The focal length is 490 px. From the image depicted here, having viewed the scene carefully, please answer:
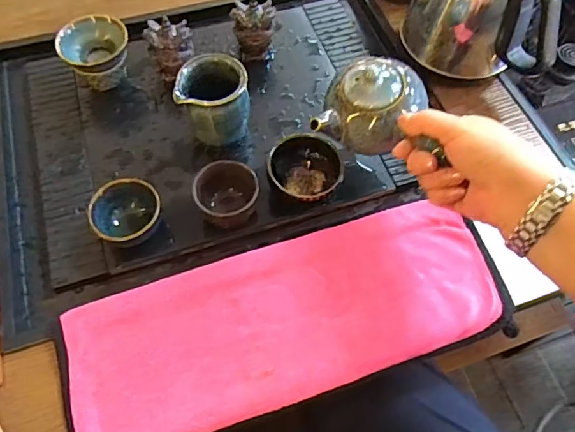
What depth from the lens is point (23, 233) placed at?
0.493 meters

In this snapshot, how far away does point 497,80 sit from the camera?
573 mm

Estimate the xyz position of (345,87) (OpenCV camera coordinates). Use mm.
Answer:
(52, -115, 435)

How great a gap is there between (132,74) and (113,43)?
4.9 cm

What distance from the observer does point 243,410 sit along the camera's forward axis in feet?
1.305

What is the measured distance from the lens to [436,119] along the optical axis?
14.27 inches

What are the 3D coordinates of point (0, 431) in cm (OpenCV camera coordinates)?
(-21.4, 16.0, 37.5)

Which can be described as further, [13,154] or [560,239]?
[13,154]

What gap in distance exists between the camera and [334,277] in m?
0.445

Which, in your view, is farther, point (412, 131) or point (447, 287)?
point (447, 287)

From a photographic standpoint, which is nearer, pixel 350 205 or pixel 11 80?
pixel 350 205

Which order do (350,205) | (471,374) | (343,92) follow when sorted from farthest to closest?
(471,374) → (350,205) → (343,92)

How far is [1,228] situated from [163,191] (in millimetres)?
154

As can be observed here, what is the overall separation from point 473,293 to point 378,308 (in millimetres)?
89

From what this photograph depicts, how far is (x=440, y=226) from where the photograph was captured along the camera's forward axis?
473 millimetres

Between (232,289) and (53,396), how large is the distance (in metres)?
0.165

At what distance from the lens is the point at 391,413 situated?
1.544 feet

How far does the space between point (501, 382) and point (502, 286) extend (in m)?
0.583

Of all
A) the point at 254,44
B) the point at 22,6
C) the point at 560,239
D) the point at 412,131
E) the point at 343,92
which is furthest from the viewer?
the point at 22,6

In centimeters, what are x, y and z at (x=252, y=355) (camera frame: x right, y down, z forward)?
(-2.9, 11.7, 41.3)

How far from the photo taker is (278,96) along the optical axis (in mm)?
575

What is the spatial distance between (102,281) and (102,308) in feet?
0.148

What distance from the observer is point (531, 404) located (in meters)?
0.897
